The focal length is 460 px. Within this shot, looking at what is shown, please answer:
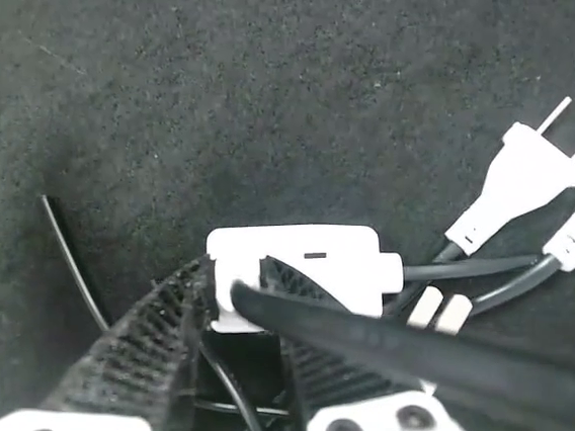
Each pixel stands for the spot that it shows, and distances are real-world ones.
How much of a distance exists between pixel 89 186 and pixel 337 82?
0.09 m

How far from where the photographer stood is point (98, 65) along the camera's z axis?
0.15m

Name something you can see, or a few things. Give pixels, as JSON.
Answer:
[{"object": "thick black cable", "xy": [412, 354]}]

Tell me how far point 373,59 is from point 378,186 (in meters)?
0.04

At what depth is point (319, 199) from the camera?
14.4cm

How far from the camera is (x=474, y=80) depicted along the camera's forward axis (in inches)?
5.57

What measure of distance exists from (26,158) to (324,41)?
0.340ft

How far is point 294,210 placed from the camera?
144 mm

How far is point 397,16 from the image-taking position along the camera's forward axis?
143 millimetres

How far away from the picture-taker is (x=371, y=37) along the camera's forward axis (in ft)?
0.47

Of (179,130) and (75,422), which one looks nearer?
(75,422)

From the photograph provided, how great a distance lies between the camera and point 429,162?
14.2 cm

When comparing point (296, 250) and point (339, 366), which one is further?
point (296, 250)

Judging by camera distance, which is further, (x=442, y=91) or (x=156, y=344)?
(x=442, y=91)

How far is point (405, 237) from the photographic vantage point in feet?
0.47

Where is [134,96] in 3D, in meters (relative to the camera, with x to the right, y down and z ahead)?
(-0.050, -0.038, 0.147)

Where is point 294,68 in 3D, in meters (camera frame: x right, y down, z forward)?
(0.002, -0.046, 0.144)

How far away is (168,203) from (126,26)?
0.194ft
